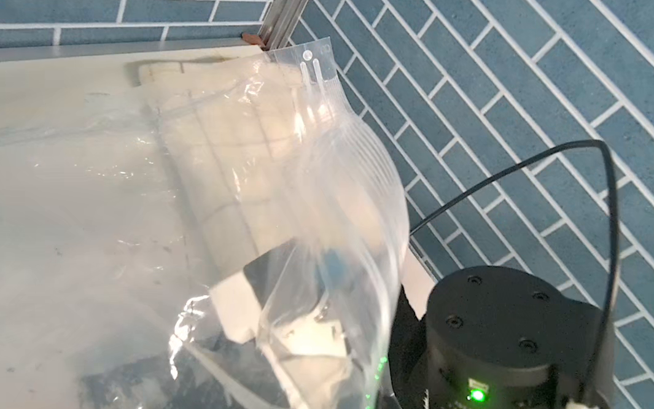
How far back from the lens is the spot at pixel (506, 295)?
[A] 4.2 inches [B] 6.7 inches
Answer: [B] 6.7 inches
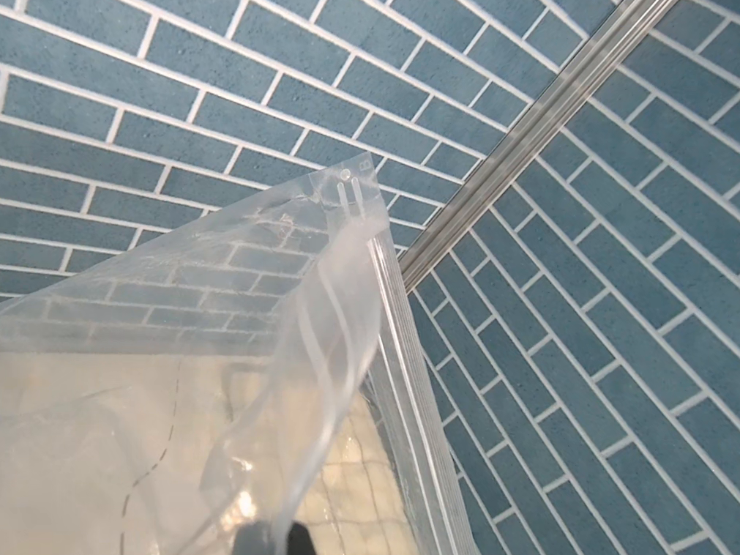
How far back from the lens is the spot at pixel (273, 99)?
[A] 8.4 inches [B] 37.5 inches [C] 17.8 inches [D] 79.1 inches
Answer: [C] 17.8 inches
